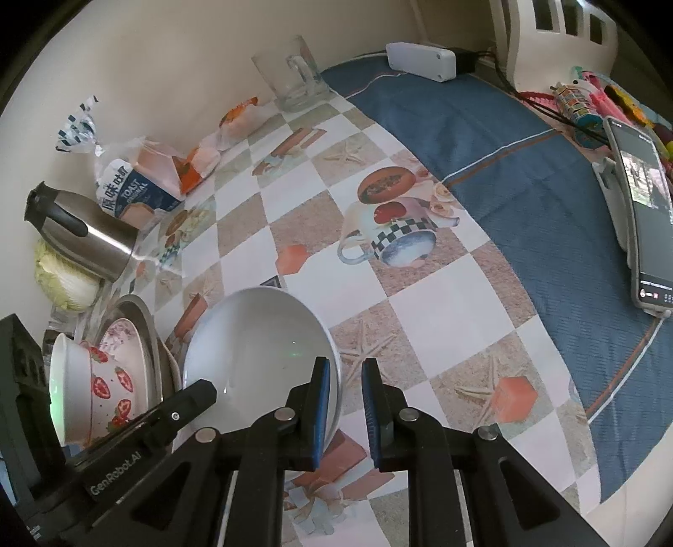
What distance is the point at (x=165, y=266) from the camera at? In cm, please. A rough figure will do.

I'd say 30 centimeters.

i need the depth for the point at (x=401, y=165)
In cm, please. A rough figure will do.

I'd say 21 centimeters.

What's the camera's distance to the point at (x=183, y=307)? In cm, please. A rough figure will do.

Approximately 25 centimeters.

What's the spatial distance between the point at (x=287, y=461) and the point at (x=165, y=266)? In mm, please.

~339 millimeters

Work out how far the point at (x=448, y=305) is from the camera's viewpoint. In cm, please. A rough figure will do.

16 centimeters from the camera.

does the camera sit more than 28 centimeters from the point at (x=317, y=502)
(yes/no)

no

